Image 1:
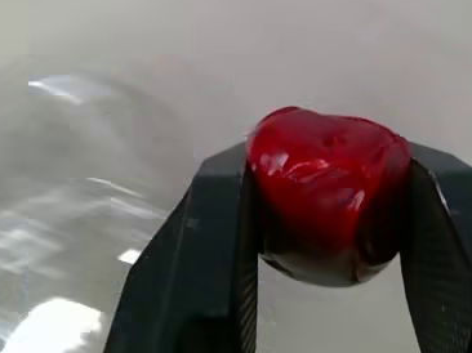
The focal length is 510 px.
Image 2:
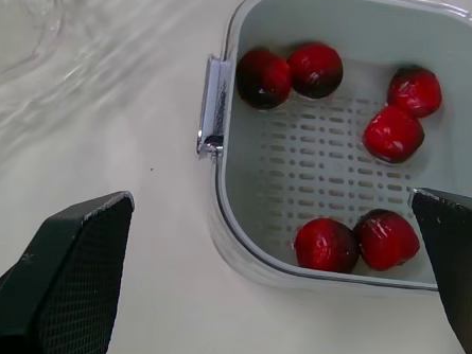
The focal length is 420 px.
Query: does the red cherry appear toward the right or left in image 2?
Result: right
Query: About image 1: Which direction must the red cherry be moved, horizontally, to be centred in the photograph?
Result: left
